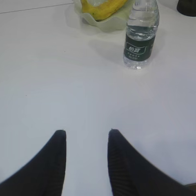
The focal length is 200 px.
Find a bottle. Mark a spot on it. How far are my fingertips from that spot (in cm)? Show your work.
Where the fingertips would meet: at (87, 150), depth ≈ 12.0 cm
Bottle: at (141, 36), depth ≈ 38.7 cm
Forward = object depth - fingertip depth = 38.7 - 12.0 = 26.7 cm
Right of the fingertips ≈ 10.8 cm
Down from the fingertips ≈ -14.1 cm
Distance = √(forward² + right² + down²) = √(26.7² + 10.8² + (-14.1)²) = 32.1 cm
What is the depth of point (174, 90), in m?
0.41
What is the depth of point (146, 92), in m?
0.41
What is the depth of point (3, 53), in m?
0.52
